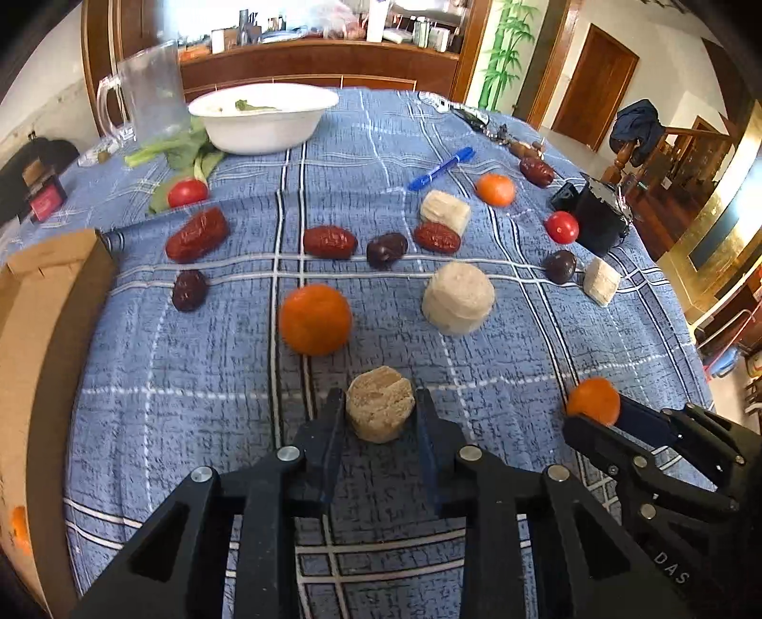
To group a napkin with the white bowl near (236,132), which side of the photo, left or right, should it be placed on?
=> Left.
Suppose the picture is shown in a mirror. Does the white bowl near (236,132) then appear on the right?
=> Yes.
